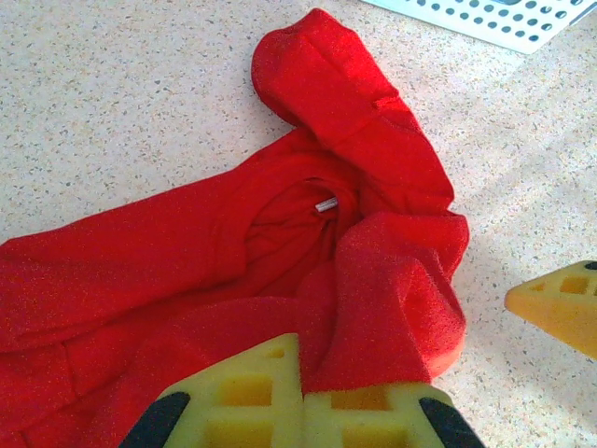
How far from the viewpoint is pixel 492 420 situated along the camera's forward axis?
0.279 metres

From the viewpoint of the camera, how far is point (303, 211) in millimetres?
274

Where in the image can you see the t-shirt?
(186, 252)

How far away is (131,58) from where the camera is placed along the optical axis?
30.6 cm

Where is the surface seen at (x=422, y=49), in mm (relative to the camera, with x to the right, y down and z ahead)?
(122, -172, 355)

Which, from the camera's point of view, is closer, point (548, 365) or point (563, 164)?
point (548, 365)

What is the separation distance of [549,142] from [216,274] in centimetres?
33.9

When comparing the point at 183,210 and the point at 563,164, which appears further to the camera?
the point at 563,164

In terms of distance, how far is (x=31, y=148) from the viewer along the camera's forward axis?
0.905 feet

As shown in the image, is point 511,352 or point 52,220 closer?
point 52,220

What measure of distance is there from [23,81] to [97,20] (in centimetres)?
8.1

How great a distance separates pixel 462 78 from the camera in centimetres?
35.4

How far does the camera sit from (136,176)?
28.3 centimetres

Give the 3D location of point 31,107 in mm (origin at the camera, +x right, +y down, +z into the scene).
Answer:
(-211, -91, 283)

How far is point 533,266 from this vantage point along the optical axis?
12.47 inches

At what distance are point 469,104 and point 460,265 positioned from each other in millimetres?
159

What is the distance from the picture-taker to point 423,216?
248 mm

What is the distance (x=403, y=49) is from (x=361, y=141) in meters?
0.160
